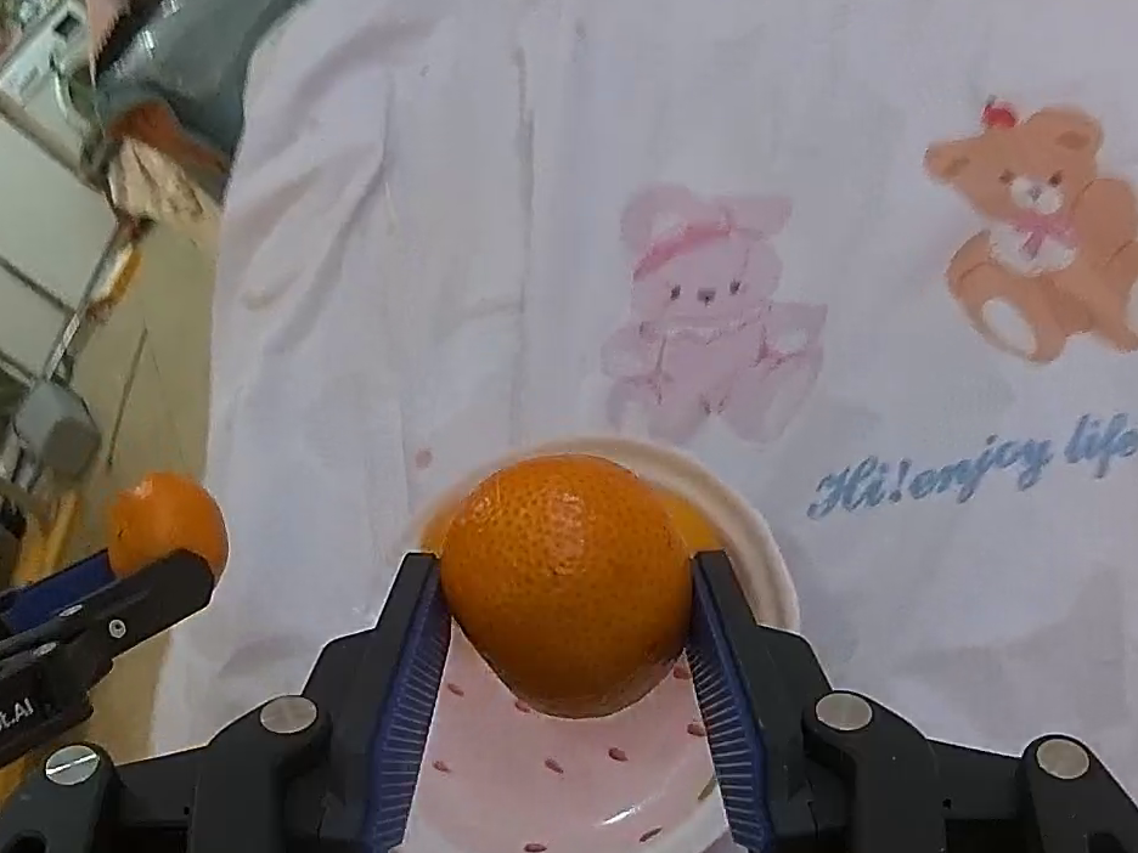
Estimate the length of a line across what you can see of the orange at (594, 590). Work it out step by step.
True size ≈ 4.0 cm
Edge pixels: (479, 484), (670, 660)
Size in pixels = √((670 − 479)² + (660 − 484)²) = 260 px
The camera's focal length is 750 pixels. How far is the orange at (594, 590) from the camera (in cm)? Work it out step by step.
Distance from the camera = focal length × true size ÷ size in pixels = 750 × 4.0 ÷ 260 = 11.5 cm
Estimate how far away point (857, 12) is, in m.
0.388
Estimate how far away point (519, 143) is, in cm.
46.7
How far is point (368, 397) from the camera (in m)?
0.409
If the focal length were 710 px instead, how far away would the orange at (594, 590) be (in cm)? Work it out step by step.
Distance from the camera = focal length × true size ÷ size in pixels = 710 × 4.0 ÷ 260 = 10.9 cm
